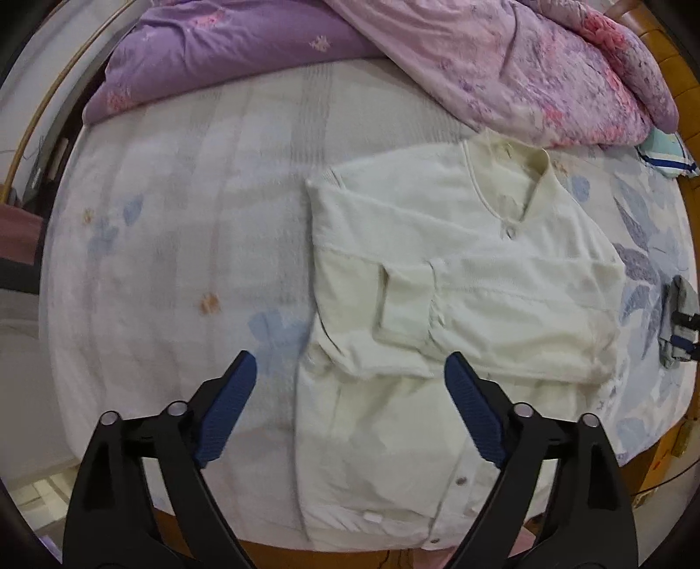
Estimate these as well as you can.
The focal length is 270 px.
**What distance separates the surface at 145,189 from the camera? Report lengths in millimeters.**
The surface at 145,189 sits 347 mm from the camera.

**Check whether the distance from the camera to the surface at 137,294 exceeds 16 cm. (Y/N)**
Y

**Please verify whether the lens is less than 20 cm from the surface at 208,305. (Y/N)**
N

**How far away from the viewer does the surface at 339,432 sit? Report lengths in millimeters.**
The distance from the camera to the surface at 339,432 is 282 mm.

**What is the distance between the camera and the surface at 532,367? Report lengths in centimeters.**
From the lens, the surface at 532,367 is about 26 cm away.

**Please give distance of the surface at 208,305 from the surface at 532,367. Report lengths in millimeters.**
The surface at 532,367 lies at a distance from the surface at 208,305 of about 436 mm.

